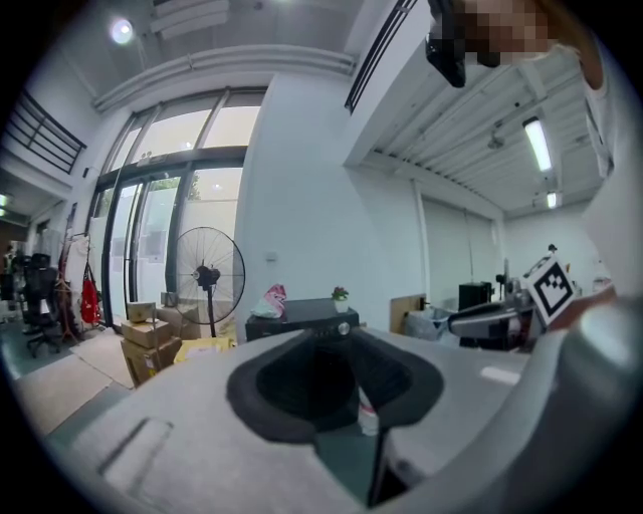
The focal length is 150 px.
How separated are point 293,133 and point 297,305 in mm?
1908

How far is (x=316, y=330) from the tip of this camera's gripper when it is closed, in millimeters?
669

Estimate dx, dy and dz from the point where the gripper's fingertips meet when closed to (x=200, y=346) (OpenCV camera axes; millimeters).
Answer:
(-863, 564, 643)

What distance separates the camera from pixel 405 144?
4.965 feet

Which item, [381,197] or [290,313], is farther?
[381,197]

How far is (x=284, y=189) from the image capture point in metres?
1.454

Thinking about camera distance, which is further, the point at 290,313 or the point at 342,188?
the point at 342,188

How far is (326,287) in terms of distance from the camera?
1478 millimetres

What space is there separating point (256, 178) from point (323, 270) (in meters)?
1.182

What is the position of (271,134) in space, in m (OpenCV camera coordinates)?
(-0.650, -1.443, 1.442)

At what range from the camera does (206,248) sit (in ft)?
3.384

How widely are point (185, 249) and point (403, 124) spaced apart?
2443 mm

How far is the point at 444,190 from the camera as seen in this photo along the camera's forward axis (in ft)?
6.832

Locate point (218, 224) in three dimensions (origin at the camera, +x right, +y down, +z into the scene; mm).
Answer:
(-1267, -369, 1531)

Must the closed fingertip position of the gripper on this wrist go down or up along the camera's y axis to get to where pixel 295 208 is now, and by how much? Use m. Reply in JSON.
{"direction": "up", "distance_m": 0.535}

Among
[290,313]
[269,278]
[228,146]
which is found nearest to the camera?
[290,313]

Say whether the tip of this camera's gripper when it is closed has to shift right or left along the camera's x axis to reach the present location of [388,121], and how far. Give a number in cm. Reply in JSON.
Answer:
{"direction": "right", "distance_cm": 52.5}

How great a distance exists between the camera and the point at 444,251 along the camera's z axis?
7.168 feet

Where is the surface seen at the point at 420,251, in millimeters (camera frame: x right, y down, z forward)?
(1264, -59, 1857)

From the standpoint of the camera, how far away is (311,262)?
1.467 meters

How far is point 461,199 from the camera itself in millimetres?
2292

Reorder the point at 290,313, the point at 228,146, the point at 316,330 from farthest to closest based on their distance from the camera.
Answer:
1. the point at 228,146
2. the point at 290,313
3. the point at 316,330

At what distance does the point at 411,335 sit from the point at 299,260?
5.039 ft

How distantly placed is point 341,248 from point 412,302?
3.806ft

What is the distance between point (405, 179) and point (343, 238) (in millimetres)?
1385

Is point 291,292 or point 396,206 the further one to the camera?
point 396,206

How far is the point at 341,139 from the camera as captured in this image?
165.0 centimetres
